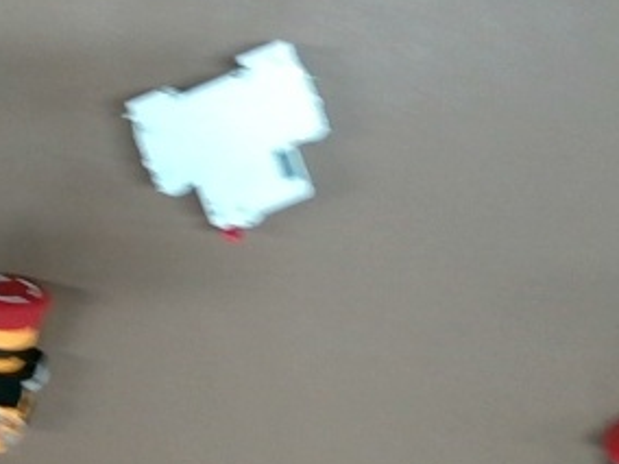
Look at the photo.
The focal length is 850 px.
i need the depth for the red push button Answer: 38.6 centimeters
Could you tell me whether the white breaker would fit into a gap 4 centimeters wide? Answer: no
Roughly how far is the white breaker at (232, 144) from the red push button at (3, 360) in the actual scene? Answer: 14.5 centimeters
